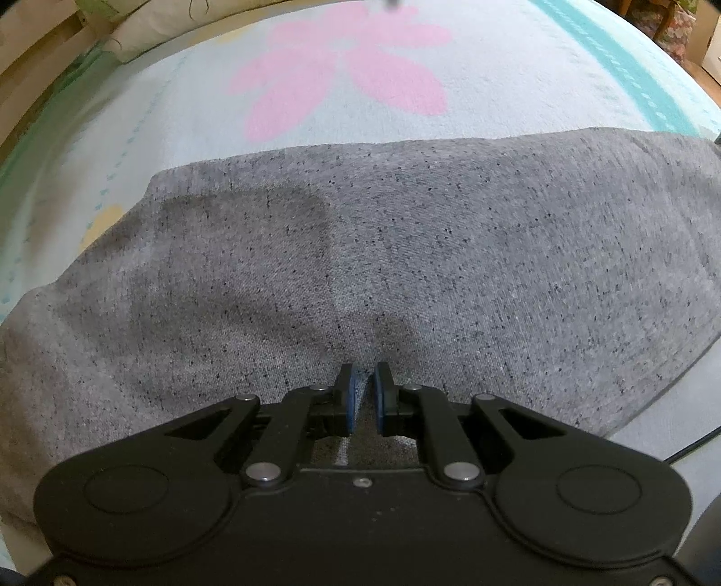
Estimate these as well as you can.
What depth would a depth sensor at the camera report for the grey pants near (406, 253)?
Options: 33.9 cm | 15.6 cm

15.6 cm

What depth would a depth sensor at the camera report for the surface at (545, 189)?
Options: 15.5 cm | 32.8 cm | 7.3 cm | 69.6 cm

15.5 cm

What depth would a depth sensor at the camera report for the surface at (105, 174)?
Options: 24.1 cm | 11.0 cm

24.1 cm

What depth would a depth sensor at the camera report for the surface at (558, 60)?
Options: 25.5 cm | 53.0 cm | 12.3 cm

25.5 cm

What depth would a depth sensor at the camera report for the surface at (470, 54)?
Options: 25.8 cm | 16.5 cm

25.8 cm

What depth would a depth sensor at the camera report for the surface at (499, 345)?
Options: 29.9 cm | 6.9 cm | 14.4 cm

14.4 cm

